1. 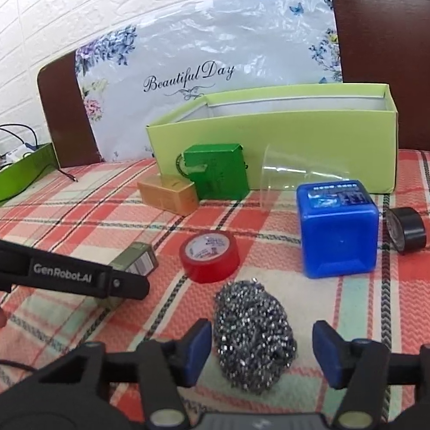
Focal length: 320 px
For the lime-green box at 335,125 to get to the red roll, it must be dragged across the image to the left.
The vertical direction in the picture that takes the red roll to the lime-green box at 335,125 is up.
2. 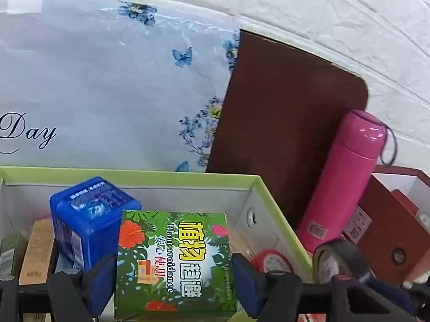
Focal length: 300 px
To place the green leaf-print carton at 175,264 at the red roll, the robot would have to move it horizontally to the right in the image.
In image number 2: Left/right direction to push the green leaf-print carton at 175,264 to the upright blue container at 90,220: left.
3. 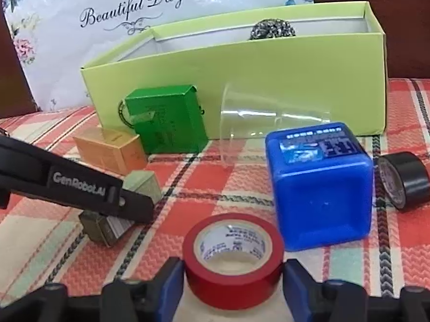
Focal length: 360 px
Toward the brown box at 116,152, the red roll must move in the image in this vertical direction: up.
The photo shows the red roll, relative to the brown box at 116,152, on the right.
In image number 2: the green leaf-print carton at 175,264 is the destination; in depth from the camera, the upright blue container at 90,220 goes closer
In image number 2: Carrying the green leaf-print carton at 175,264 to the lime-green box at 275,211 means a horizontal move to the right in the frame.
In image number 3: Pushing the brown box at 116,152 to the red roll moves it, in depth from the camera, closer
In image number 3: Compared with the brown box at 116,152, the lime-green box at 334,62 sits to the right in the photo.
